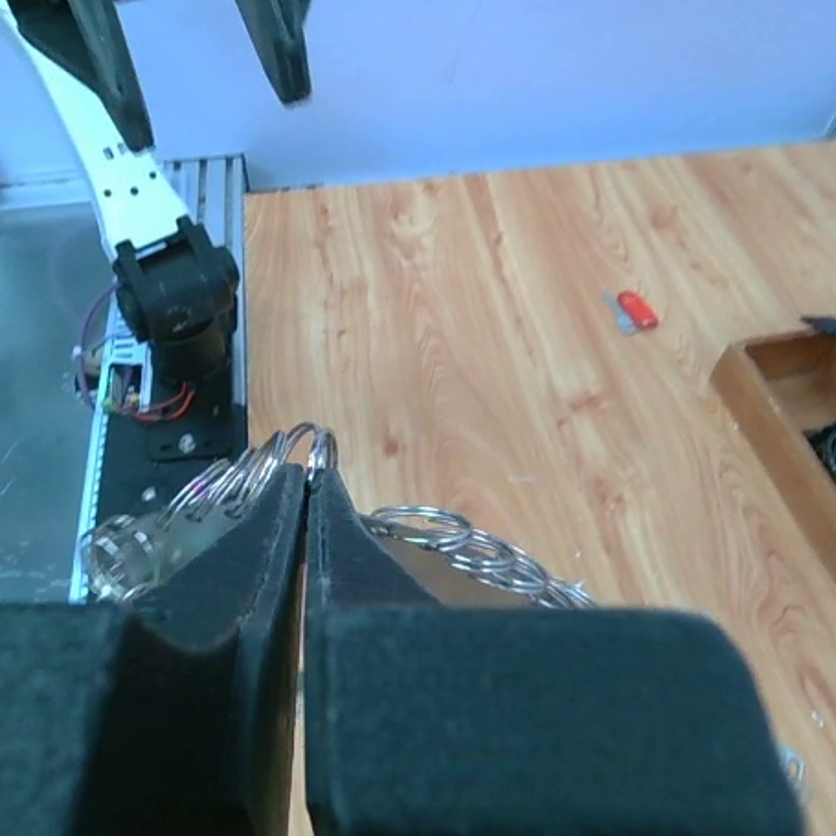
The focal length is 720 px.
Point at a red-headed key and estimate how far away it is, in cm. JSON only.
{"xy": [632, 304], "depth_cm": 65.7}
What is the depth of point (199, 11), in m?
0.690
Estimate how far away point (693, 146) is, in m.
0.855
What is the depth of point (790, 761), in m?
0.429
